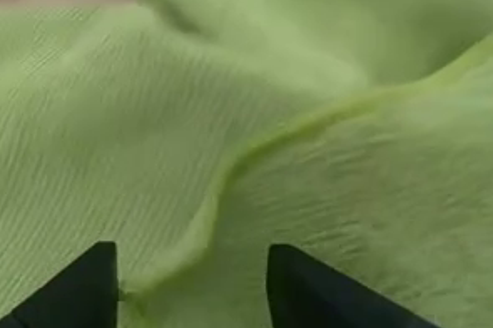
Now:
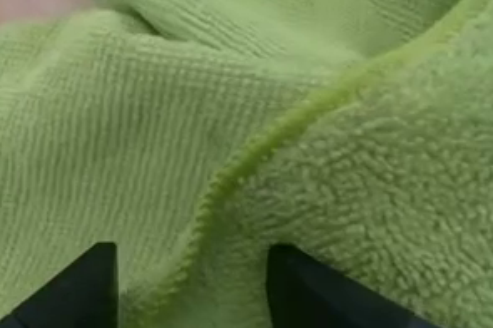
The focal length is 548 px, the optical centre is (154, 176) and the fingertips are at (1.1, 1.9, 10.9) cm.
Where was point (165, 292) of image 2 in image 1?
[166, 276]
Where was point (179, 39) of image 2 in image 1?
[209, 41]
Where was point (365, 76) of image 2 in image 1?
[372, 101]
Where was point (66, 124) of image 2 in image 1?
[96, 105]
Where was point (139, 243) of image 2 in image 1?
[148, 223]
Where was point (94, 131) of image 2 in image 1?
[121, 115]
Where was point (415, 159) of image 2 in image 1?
[408, 179]
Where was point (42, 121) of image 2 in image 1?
[69, 99]
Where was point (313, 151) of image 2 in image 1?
[315, 161]
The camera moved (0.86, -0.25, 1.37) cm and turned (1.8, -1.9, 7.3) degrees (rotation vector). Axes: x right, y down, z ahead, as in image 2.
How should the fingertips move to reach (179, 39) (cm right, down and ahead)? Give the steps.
In image 1: (209, 41)
Lens distortion: small
With the camera's turn undone = (209, 41) rotated by (-1.8, 1.9, -7.3) degrees = (210, 52)
Shift in x = 210 - 179 = 31 px
Pixels from centre = 210 - 154 = 56 px
Depth = (focal length · move right - pixels from centre · move ahead) / shift = (548 · 0.86 - 56 · 1.37) / 31 = (471.28 - 76.72) / 31 = 394.56 / 31 = 12.7 cm
Right of the camera = (x - centre x) · depth / focal length = (179 - 154) · 12.7 / 548 = 0.6 cm
Down from the camera = (y - centre y) · depth / focal length = (39 - 176) · 12.7 / 548 = -3.2 cm
From the fingertips = (right, down, depth) - fingertips = (0.6, -3.2, 12.7) - (1.1, 1.9, 10.9) = (-0.5, -5.1, 1.8) cm
Between the fingers? no
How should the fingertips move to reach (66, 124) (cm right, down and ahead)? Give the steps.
In image 1: (96, 105)
Lens distortion: small
With the camera's turn undone = (96, 105) rotated by (-1.8, 1.9, -7.3) degrees = (107, 129)
Shift in x = 107 - 66 = 41 px
Pixels from centre = 107 - 154 = -47 px
Depth = (focal length · move right - pixels from centre · move ahead) / shift = (548 · 0.86 - (-47) · 1.37) / 41 = (471.28 - (-64.39)) / 41 = 535.67 / 41 = 13.1 cm
Right of the camera = (x - centre x) · depth / focal length = (66 - 154) · 13.1 / 548 = -2.1 cm
Down from the camera = (y - centre y) · depth / focal length = (124 - 176) · 13.1 / 548 = -1.2 cm
From the fingertips = (right, down, depth) - fingertips = (-2.1, -1.2, 13.1) - (1.1, 1.9, 10.9) = (-3.2, -3.1, 2.2) cm
Between the fingers? no
